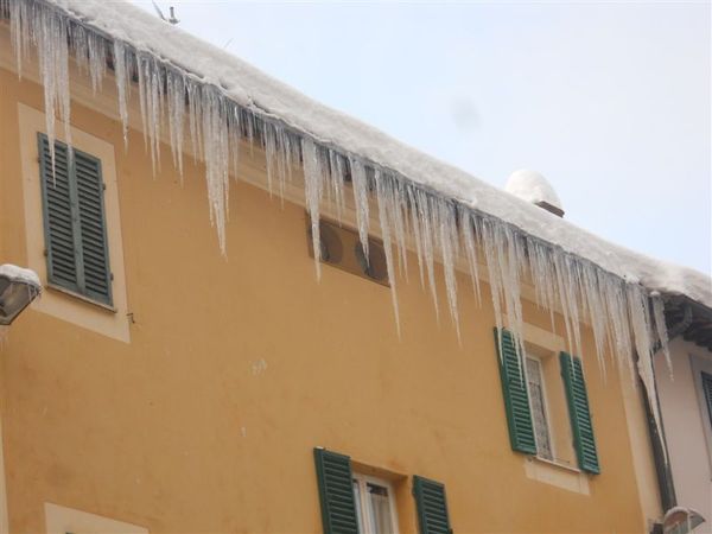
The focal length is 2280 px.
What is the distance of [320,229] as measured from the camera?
1557 cm

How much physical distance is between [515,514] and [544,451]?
918mm

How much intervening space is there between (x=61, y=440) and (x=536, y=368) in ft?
17.7

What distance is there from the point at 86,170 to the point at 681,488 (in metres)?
6.11

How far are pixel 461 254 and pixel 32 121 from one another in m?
4.04

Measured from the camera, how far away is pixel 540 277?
1681 cm

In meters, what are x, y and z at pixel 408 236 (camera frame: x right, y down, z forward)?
(0.37, -0.21, 16.14)

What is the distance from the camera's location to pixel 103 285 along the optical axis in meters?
13.5

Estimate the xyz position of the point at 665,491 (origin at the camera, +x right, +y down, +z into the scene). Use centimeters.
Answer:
(236, 172, 1744)

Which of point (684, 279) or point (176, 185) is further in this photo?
point (684, 279)

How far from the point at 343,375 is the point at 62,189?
248cm

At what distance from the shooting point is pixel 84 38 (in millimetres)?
13875

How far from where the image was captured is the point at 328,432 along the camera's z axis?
14586 mm

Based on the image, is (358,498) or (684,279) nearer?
(358,498)

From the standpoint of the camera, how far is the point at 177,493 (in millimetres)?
13242

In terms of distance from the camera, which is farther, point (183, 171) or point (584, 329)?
point (584, 329)

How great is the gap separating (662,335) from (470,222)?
226 centimetres

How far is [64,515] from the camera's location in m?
12.4

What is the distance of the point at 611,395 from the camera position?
1750 cm

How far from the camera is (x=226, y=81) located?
14.6 m

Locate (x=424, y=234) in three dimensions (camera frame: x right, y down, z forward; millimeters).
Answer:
(480, -229, 16031)
